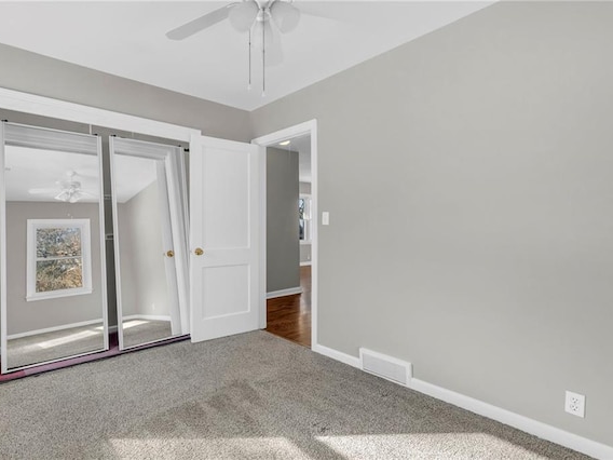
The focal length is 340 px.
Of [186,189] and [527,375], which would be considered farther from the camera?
[186,189]

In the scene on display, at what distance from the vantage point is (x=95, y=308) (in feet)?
10.1

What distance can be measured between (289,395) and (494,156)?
6.80 ft

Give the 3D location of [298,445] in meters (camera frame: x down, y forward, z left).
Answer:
(1.16, 1.84, 0.04)

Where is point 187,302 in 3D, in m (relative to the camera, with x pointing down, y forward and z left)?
(0.76, 3.55, 1.24)

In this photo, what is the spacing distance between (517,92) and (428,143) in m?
0.59

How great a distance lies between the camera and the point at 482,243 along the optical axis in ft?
7.00

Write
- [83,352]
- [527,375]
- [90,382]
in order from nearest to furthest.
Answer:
1. [527,375]
2. [90,382]
3. [83,352]

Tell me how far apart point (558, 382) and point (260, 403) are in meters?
1.77

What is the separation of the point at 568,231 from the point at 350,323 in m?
1.74

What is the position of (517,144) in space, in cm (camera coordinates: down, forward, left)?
(-50, 198, -124)

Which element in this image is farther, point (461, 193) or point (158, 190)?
point (158, 190)

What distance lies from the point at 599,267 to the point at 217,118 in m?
3.59

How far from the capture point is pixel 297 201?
6140 mm

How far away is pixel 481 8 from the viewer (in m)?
2.11

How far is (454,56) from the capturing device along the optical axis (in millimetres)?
2259

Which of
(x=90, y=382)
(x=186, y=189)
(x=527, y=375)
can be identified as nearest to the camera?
(x=527, y=375)

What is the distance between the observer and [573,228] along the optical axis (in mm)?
1789

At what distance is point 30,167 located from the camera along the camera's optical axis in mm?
2834

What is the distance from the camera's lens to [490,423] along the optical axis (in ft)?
6.62

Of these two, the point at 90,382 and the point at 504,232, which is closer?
the point at 504,232

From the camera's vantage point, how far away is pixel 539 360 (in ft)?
6.25

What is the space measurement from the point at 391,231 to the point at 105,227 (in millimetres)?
2566
